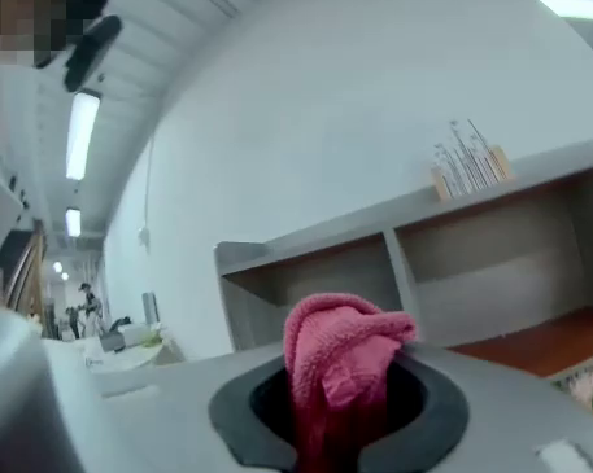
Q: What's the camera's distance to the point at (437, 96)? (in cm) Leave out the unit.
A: 26.5
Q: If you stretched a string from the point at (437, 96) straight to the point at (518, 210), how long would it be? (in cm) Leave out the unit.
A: 26.4
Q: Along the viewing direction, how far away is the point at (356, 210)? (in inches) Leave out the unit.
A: 14.0
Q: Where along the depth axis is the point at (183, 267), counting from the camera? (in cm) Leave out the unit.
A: 77.2
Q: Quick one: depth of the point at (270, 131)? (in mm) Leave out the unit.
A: 515
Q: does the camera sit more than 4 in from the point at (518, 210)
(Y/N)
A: Y.
